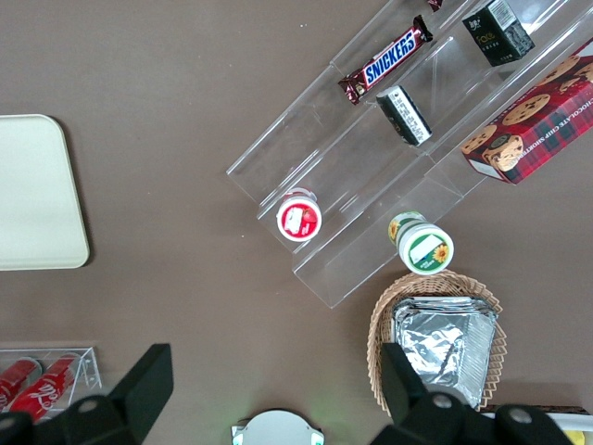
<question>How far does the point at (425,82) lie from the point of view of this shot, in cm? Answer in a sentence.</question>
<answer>Seen from the camera, the point at (425,82) lies at a depth of 55.0 cm.</answer>
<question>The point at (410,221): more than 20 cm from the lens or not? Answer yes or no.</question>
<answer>Yes</answer>
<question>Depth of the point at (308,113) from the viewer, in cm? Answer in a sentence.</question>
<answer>From the viewpoint of this photo, the point at (308,113) is 56.0 cm away.</answer>
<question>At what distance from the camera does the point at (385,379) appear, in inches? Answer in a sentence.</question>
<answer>Relative to the camera, the point at (385,379) sits at a depth of 5.3 in.</answer>
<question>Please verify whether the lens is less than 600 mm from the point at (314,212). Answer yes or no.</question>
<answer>Yes</answer>
